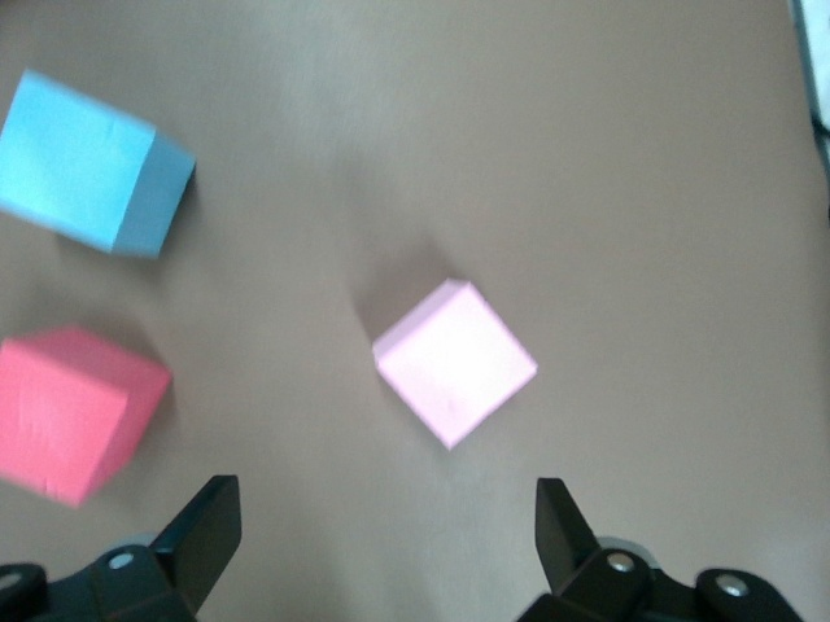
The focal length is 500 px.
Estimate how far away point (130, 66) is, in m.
0.283
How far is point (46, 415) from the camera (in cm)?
24.0
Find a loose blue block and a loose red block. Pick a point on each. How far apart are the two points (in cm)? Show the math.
Loose blue block: pixel (90, 182), depth: about 23.2 cm
Loose red block: pixel (74, 411), depth: about 24.1 cm
Offset in the image plane: about 11.0 cm
Depth offset = 24.1 - 23.2 = 0.9 cm
Straight-line distance = sqrt(offset in the image plane^2 + depth offset^2) = sqrt(11.0^2 + 0.9^2) = 11.0 cm
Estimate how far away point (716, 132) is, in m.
0.333
